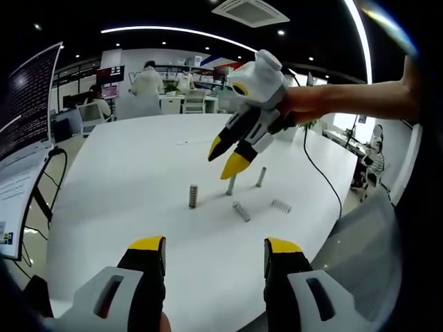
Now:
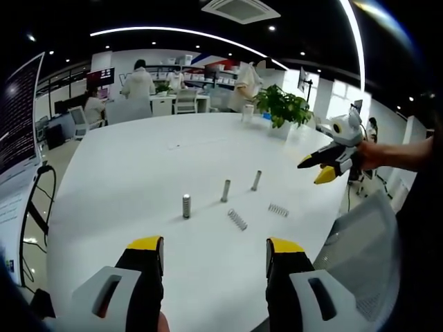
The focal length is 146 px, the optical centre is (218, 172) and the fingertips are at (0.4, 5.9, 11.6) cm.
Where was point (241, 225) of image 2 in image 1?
[245, 217]
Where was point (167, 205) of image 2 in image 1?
[173, 194]
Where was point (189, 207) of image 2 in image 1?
[195, 196]
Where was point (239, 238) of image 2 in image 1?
[243, 231]
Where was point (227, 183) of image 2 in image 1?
[232, 178]
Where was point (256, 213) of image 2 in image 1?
[260, 207]
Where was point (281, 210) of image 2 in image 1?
[284, 206]
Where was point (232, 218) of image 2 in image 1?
[237, 210]
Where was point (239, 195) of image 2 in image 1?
[244, 190]
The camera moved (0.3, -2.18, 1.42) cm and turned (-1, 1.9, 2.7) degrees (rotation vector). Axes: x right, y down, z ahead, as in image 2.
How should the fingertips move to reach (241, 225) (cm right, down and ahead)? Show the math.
Same point in image 1: (245, 217)
Lens distortion: too large to triangulate
Depth by eye ≈ 28.8 cm
Right of the camera ≈ 4.8 cm
Down from the camera ≈ 10.9 cm
From the fingertips = (right, down, depth) - fingertips = (4.8, 10.9, 28.8) - (0.4, 5.9, 11.6) = (4.4, 5.0, 17.2) cm
Would the fingertips close on that exact spot? no
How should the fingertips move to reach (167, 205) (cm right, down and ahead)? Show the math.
Same point in image 1: (173, 194)
Lens distortion: small
Corrected for the turn = (173, 194) rotated by (1, -1.9, -2.7) degrees = (169, 194)
Parallax in y = 194 - 205 = -11 px
Pixels from centre = 194 - 172 = 22 px
Depth = (focal length * move down - pixels from centre * move ahead) / parallax = (146 * (-2.18) - 22 * 1.42) / (-11) = (-318.28 - 31.24) / (-11) = -349.52 / (-11) = 31.8 cm
Right of the camera ≈ -11.7 cm
Down from the camera ≈ 7.4 cm
From the fingertips = (right, down, depth) - fingertips = (-11.7, 7.4, 31.8) - (0.4, 5.9, 11.6) = (-12.1, 1.5, 20.2) cm
Would the fingertips close on that exact spot? no
